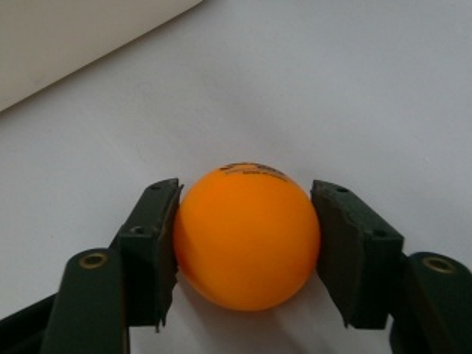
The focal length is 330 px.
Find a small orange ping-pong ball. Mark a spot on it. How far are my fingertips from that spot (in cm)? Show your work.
Where the fingertips would meet: at (238, 198), depth ≈ 11.2 cm
Small orange ping-pong ball: at (247, 234), depth ≈ 7.2 cm
Forward = object depth - fingertip depth = 7.2 - 11.2 = -4.0 cm
Right of the fingertips ≈ -0.1 cm
Down from the fingertips ≈ 0.6 cm
Total distance = √(forward² + right² + down²) = √((-4.0)² + (-0.1)² + 0.6²) = 4.0 cm
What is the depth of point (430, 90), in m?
0.142
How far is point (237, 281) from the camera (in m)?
0.072
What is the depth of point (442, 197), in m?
0.119
